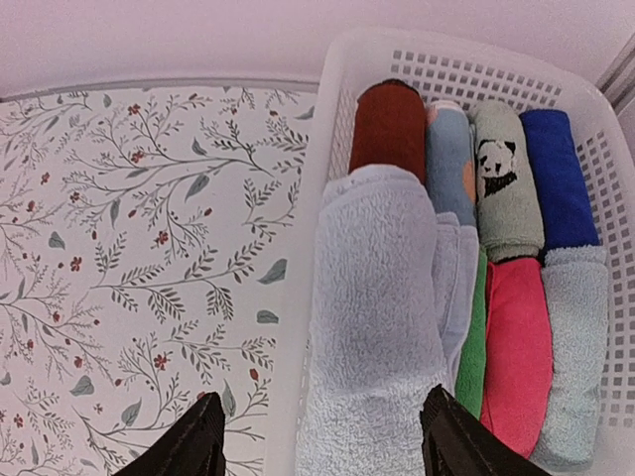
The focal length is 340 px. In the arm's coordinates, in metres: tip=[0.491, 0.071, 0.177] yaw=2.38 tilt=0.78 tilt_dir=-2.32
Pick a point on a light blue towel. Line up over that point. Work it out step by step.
Light blue towel: pixel (378, 361)
Spot straight below the gripper: (325, 390)
Error right in the image ≈ 0.024 m
Error up in the image ≈ 0.013 m
Image right, in the arm's axes = (cos(yaw), sin(yaw)) = (cos(2.38), sin(2.38)) = (-0.724, 0.690)
Image up, in the arm's axes = (-sin(yaw), cos(yaw)) = (-0.690, -0.724)
Move = error right × image right + error up × image up = 0.024 × (-0.724, 0.690) + 0.013 × (-0.690, -0.724) = (-0.026, 0.007) m
New position = tip + move = (0.491, 0.071) + (-0.026, 0.007) = (0.465, 0.078) m
Length of the move = √((-0.026)² + 0.007²) = 0.027 m
Lined up to begin with (within 0.02 m)? 0.027 ≥ 0.02, so no
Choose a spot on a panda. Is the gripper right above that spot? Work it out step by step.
Panda: pixel (494, 154)
Spot straight below the gripper: (325, 390)
Error right in the image ≈ 0.141 m
Error up in the image ≈ 0.159 m
Image right, in the arm's axes = (cos(yaw), sin(yaw)) = (cos(2.38), sin(2.38)) = (-0.724, 0.690)
Image up, in the arm's axes = (-sin(yaw), cos(yaw)) = (-0.690, -0.724)
Move = error right × image right + error up × image up = 0.141 × (-0.724, 0.690) + 0.159 × (-0.690, -0.724) = (-0.212, -0.018) m
New position = tip + move = (0.491, 0.071) + (-0.212, -0.018) = (0.279, 0.053) m
Length of the move = √((-0.212)² + (-0.018)²) = 0.213 m
Lined up (within 0.02 m)? 0.213 ≥ 0.02, so no
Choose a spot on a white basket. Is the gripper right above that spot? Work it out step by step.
White basket: pixel (463, 71)
Spot straight below the gripper: (325, 390)
Error right in the image ≈ 0.125 m
Error up in the image ≈ 0.231 m
Image right, in the arm's axes = (cos(yaw), sin(yaw)) = (cos(2.38), sin(2.38)) = (-0.724, 0.690)
Image up, in the arm's axes = (-sin(yaw), cos(yaw)) = (-0.690, -0.724)
Move = error right × image right + error up × image up = 0.125 × (-0.724, 0.690) + 0.231 × (-0.690, -0.724) = (-0.250, -0.081) m
New position = tip + move = (0.491, 0.071) + (-0.250, -0.081) = (0.241, -0.010) m
Length of the move = √((-0.250)² + (-0.081)²) = 0.263 m
Lined up (within 0.02 m)? 0.263 ≥ 0.02, so no
